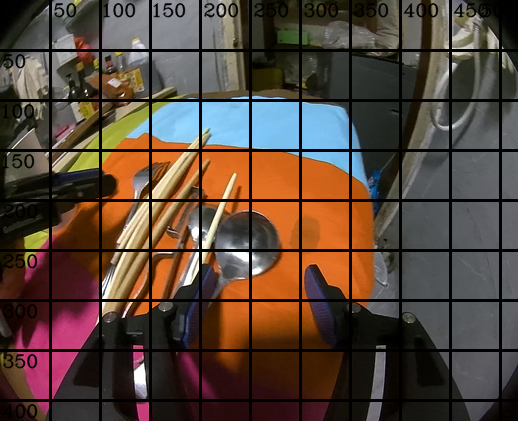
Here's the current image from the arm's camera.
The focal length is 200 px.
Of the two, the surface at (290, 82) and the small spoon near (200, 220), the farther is the surface at (290, 82).
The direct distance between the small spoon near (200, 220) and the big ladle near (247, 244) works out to 4.4 cm.
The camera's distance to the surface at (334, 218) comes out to 14.9 cm.
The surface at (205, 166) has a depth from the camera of 19.7 cm.
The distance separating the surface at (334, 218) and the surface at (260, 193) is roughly 6.6 cm.
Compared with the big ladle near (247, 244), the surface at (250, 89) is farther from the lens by 56.4 cm.
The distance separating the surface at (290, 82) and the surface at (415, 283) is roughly 178.2 cm.
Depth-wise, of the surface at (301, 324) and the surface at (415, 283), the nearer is the surface at (301, 324).
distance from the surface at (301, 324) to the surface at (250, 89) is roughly 82.5 cm
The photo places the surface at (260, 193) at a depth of 16.9 cm.
